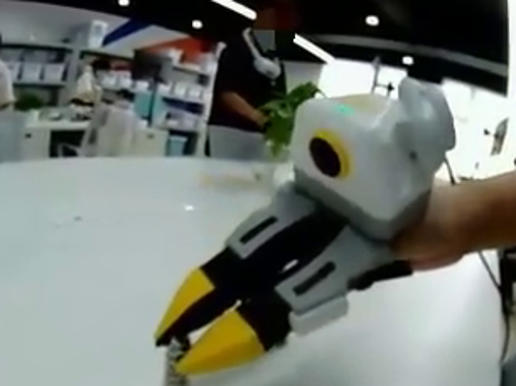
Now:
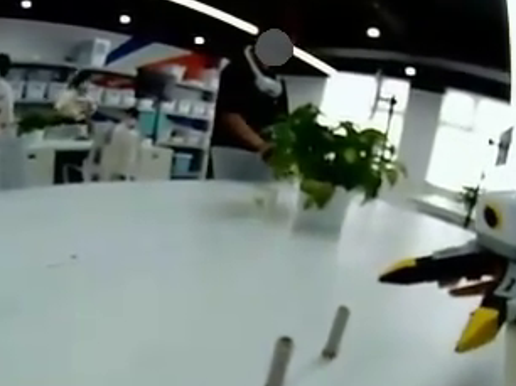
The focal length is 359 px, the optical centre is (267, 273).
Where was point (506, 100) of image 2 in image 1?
[503, 92]
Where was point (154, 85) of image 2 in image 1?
[150, 67]
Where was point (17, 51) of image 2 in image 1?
[14, 32]
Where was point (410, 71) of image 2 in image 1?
[407, 60]
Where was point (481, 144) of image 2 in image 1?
[476, 134]
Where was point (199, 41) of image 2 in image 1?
[197, 25]
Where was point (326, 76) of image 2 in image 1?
[323, 63]
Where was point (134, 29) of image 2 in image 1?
[132, 12]
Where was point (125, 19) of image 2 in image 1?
[124, 2]
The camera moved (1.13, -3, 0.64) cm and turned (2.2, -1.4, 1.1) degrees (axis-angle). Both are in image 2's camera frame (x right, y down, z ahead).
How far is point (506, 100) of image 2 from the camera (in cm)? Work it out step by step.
In image 1: (503, 92)
Lens distortion: too large to triangulate
Estimated depth ~ 367.5 cm
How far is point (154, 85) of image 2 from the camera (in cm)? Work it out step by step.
In image 1: (150, 67)
Lens distortion: too large to triangulate
Estimated depth ~ 351.4 cm
